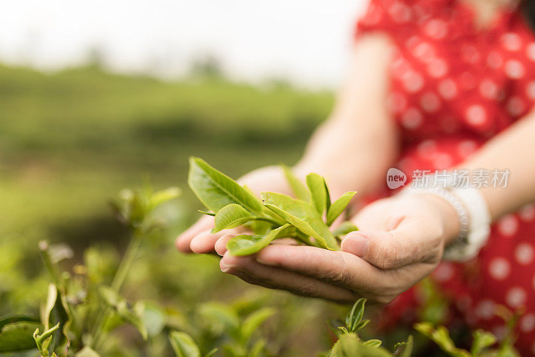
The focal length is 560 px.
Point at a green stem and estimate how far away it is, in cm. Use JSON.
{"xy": [116, 284], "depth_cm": 40.4}
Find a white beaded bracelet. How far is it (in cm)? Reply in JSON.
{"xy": [467, 220], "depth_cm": 40.6}
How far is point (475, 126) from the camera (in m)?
0.540
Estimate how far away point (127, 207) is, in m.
0.385
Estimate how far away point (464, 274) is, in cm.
54.8
